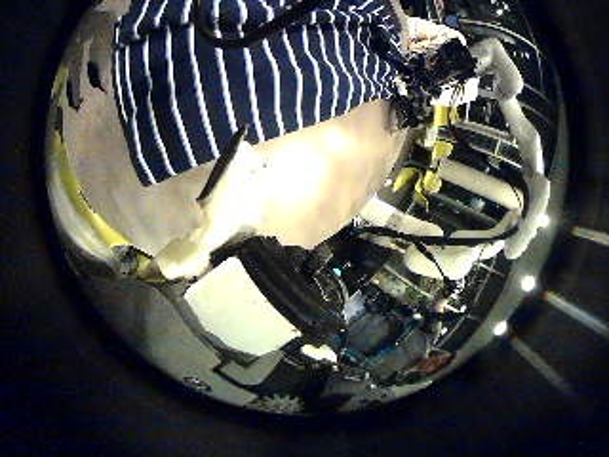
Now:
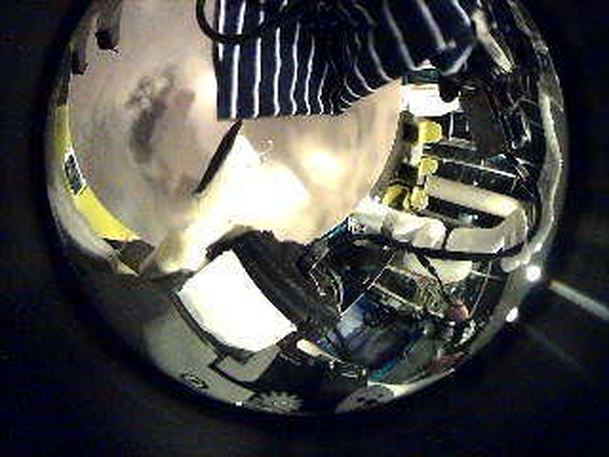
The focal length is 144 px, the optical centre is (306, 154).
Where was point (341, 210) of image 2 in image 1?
[345, 215]
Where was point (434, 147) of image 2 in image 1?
[450, 129]
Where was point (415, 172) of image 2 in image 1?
[429, 155]
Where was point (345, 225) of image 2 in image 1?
[351, 221]
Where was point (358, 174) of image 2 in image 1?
[363, 181]
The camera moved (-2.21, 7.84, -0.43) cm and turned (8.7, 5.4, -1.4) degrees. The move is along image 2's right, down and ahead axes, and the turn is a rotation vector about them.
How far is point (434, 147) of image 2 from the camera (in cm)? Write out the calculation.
Same point in image 1: (450, 129)
Lens distortion: too large to triangulate
Depth by eye ~ 308.5 cm
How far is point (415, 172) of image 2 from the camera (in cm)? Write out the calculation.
Same point in image 1: (429, 155)
Lens distortion: too large to triangulate
Depth by eye ~ 267.6 cm
